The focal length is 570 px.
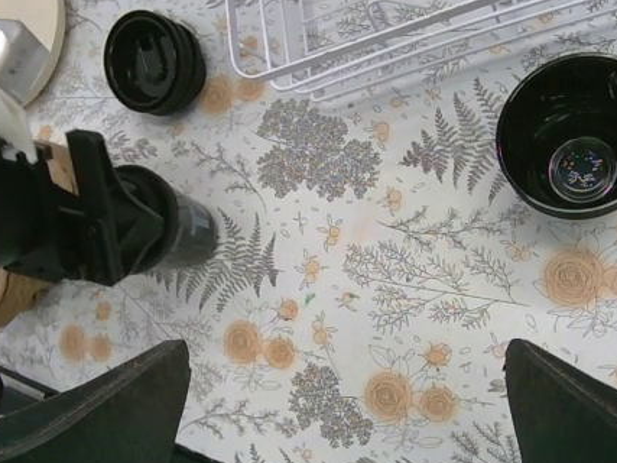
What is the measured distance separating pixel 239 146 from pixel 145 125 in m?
0.121

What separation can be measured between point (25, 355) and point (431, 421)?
471 millimetres

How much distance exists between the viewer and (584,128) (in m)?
0.360

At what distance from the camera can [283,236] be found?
0.516 metres

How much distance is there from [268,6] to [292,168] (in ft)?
0.522

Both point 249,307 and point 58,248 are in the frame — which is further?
point 249,307

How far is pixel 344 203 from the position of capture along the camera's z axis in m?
0.493

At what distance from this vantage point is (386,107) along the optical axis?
486 millimetres

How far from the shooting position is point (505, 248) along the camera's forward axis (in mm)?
426

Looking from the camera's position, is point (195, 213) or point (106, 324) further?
point (106, 324)

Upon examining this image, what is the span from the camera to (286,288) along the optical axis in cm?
50.8

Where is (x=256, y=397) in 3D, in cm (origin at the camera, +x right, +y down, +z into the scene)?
(-4.7, 15.0, 51.0)

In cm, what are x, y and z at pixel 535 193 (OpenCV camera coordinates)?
(13.9, -2.4, 34.1)

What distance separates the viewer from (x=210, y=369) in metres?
0.535

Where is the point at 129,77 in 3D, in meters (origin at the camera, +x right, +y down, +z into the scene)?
(-0.170, -0.146, 0.568)

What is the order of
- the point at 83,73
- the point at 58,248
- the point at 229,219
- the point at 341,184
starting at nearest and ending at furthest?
the point at 58,248 → the point at 341,184 → the point at 229,219 → the point at 83,73

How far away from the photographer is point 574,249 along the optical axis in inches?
15.87

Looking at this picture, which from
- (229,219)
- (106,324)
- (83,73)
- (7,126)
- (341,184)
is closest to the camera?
(7,126)

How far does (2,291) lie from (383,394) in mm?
384

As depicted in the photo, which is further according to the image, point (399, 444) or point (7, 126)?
point (399, 444)

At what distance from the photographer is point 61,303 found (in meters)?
0.634

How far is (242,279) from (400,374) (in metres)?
0.173

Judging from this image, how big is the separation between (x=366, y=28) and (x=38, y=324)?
47.2 cm
